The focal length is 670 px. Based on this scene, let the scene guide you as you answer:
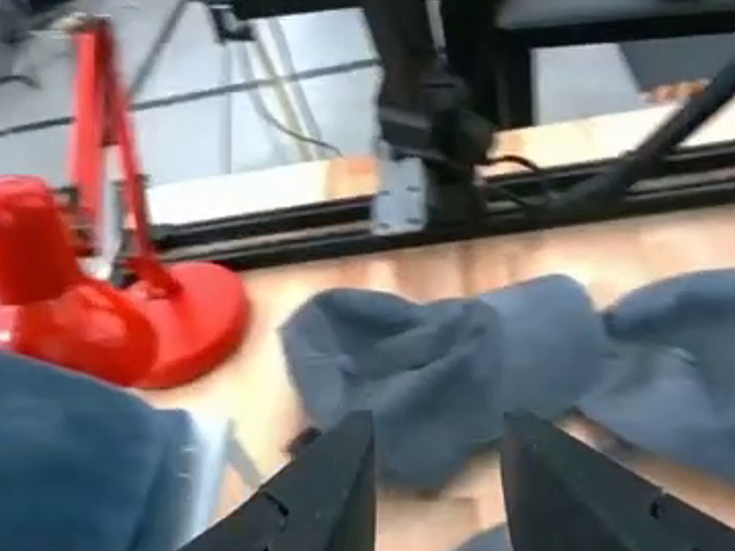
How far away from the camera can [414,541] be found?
1.484 ft

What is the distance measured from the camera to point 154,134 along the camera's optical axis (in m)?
3.060

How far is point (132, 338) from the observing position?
0.433 m

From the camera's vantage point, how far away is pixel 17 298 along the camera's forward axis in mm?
402

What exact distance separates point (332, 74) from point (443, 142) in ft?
8.288

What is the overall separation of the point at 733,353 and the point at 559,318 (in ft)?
0.409

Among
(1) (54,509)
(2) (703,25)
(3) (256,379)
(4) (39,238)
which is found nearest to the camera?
(1) (54,509)

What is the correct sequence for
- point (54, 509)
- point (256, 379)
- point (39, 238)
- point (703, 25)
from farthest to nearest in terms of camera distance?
point (703, 25) > point (256, 379) > point (39, 238) > point (54, 509)

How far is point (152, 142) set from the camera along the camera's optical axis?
300.1cm

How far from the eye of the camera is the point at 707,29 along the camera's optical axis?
827 mm

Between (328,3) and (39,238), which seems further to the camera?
(328,3)

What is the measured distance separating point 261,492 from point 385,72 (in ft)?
1.695

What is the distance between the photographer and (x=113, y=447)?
308mm

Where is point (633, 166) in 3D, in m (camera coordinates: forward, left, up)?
(0.611, -0.245, 0.099)

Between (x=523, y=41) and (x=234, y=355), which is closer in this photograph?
(x=234, y=355)

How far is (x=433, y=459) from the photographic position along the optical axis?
460mm

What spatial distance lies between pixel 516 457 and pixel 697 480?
1.370 feet

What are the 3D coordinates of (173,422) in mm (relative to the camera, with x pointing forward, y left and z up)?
(328, 97, -74)

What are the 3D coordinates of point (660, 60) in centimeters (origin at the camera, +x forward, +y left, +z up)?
(222.1, -97.2, 71.1)

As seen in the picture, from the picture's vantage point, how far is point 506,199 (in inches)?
26.64

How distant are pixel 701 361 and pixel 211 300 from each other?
432 mm

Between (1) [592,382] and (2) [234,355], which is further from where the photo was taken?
(2) [234,355]

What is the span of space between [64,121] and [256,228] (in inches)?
110.42
